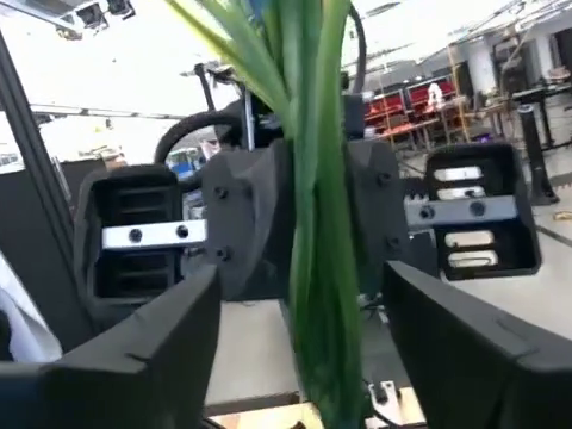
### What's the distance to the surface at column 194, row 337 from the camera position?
7.6 cm from the camera.

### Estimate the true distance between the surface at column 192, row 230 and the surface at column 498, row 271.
Around 12.6 cm, point to point.

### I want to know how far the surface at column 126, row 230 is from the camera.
About 16.7 cm from the camera.

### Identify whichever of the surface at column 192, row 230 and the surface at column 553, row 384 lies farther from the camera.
That would be the surface at column 192, row 230.

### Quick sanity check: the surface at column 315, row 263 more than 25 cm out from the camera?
nope

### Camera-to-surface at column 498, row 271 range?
About 15.8 cm.

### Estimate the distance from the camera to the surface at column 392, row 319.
Approximately 9.9 cm.

